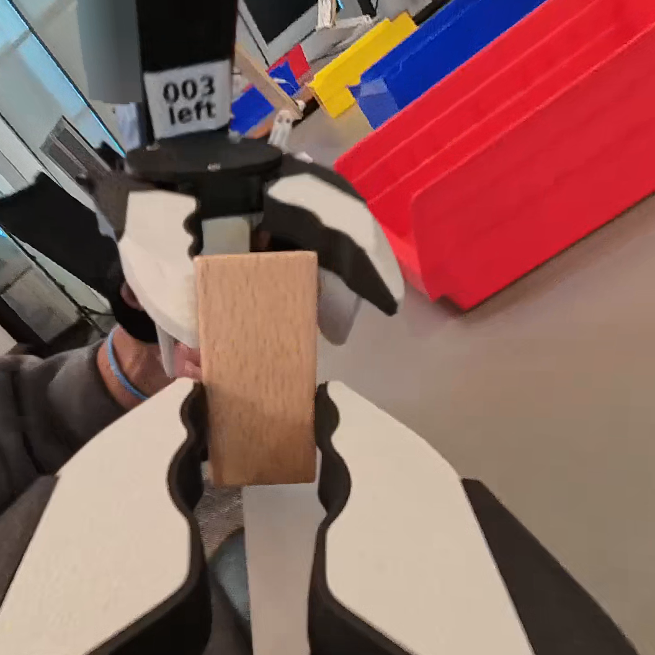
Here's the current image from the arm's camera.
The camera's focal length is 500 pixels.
- From the camera's point of view, is point x=308, y=151 or point x=378, y=250 farther away? Reply in plain English.
- It's point x=308, y=151.
- From the camera's point of view, is point x=111, y=525 or point x=311, y=392 farther away? Reply in plain English.
- Point x=311, y=392 is deeper.
- Depth reading at point x=5, y=136? Measure in millimeters. Reply in plain English.
- That's 4605 mm.
- What is the depth value of point x=131, y=425? Measure in millimeters. Reply in plain English.
- Its depth is about 100 mm.
